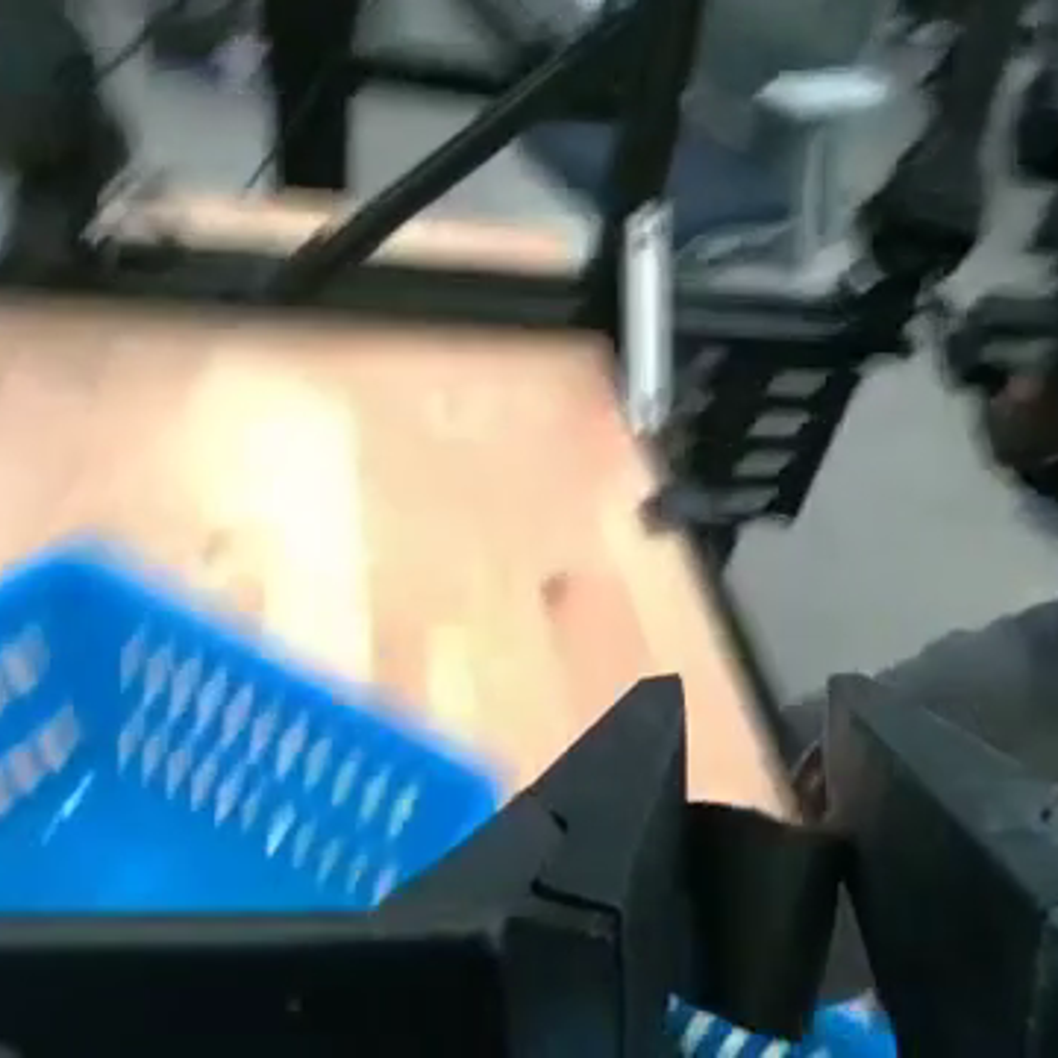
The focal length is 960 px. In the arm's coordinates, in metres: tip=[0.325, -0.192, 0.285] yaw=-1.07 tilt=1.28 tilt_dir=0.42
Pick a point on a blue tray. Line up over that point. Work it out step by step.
Blue tray: pixel (77, 759)
Spot straight below the gripper: below the picture
Gap right in the picture ≈ -0.118 m
Gap up in the picture ≈ 0.068 m
Picture right, in the arm's axes = (cos(yaw), sin(yaw)) = (cos(-1.07), sin(-1.07)) = (0.480, -0.877)
Picture up, in the arm's axes = (-sin(yaw), cos(yaw)) = (0.877, 0.480)
Move = gap right × picture right + gap up × picture up = -0.118 × (0.480, -0.877) + 0.068 × (0.877, 0.480) = (0.003, 0.136) m
New position = tip + move = (0.325, -0.192) + (0.003, 0.136) = (0.328, -0.056) m
Distance to move = √(0.003² + 0.136²) = 0.136 m
Lined up before moving (within 0.02 m)? 0.136 ≥ 0.02, so no
